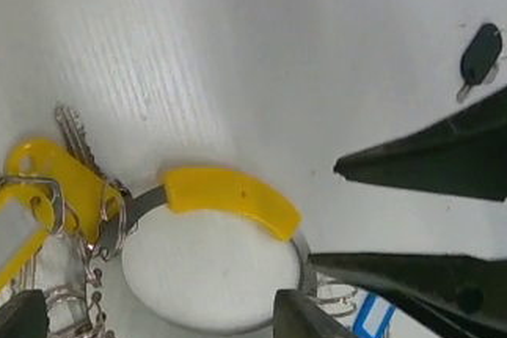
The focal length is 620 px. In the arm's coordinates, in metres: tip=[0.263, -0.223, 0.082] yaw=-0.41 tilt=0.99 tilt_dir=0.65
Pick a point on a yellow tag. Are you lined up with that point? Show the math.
Yellow tag: pixel (2, 236)
Going straight down, the gripper lands at: (32, 268)
Gap right in the picture ≈ -0.011 m
Gap up in the picture ≈ 0.012 m
Picture right, in the arm's axes = (cos(yaw), sin(yaw)) = (cos(-0.41), sin(-0.41)) = (0.917, -0.399)
Picture up, in the arm's axes = (-sin(yaw), cos(yaw)) = (0.399, 0.917)
Move = gap right × picture right + gap up × picture up = -0.011 × (0.917, -0.399) + 0.012 × (0.399, 0.917) = (-0.005, 0.015) m
Target = tip + move = (0.263, -0.223) + (-0.005, 0.015) = (0.258, -0.208) m
Distance to move = √((-0.005)² + 0.015²) = 0.016 m
Lined up (within 0.02 m)? 0.016 < 0.02, so yes
